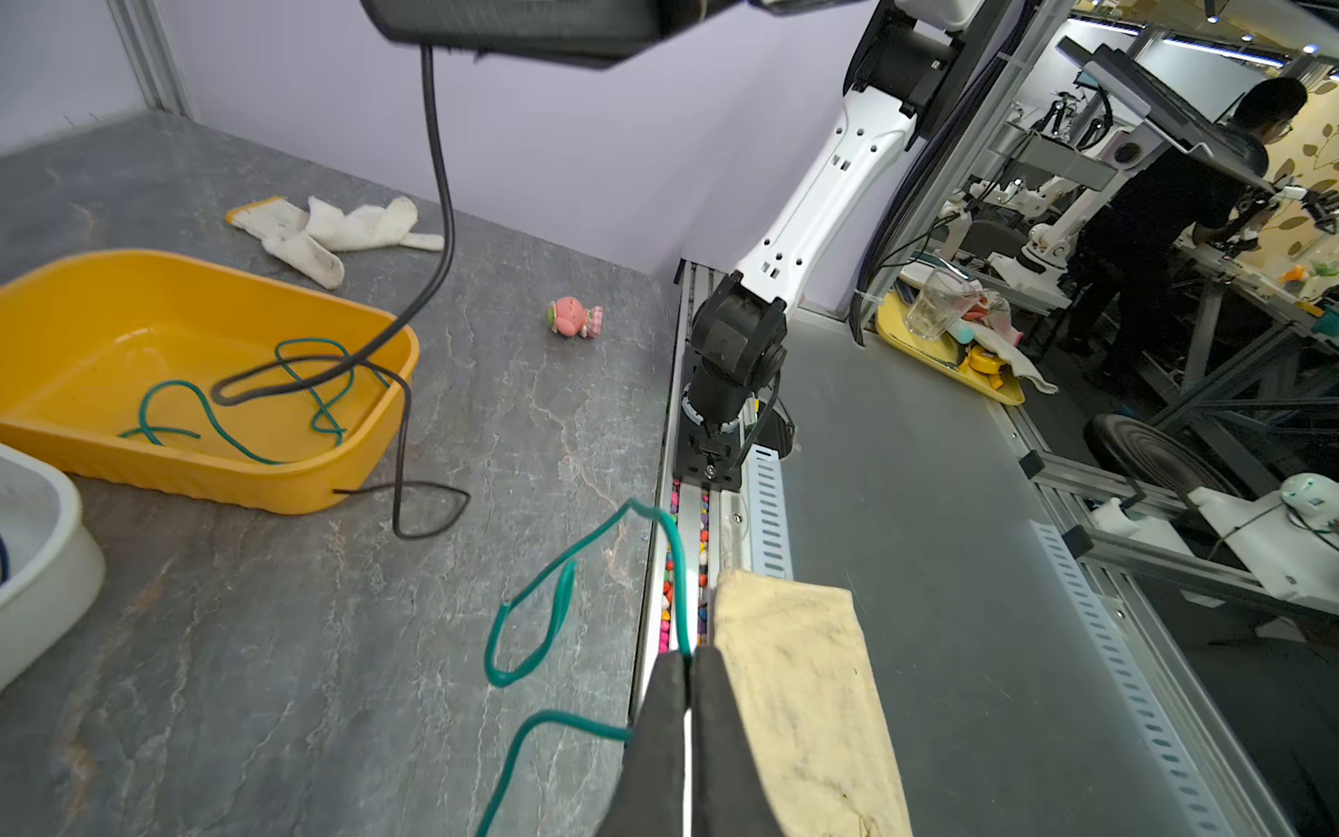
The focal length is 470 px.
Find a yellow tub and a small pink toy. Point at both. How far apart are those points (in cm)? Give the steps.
Yellow tub: pixel (118, 321), depth ≈ 36.6 cm
Small pink toy: pixel (574, 321), depth ≈ 52.5 cm
Offset in the image plane ≈ 32.2 cm
Depth offset = 52.5 - 36.6 = 15.9 cm
Distance = √(offset in the image plane² + depth offset²) = √(32.2² + 15.9²) = 35.9 cm
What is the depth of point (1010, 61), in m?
0.545
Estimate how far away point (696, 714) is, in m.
0.075
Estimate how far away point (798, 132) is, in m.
0.639
